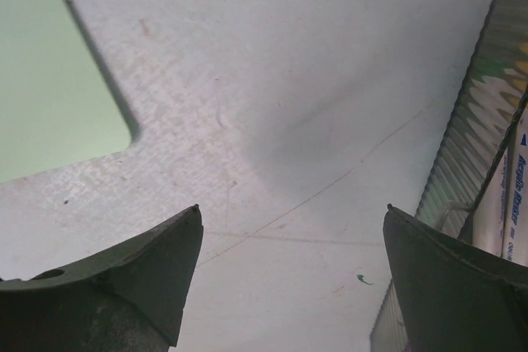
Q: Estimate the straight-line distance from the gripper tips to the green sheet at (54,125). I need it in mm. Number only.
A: 146
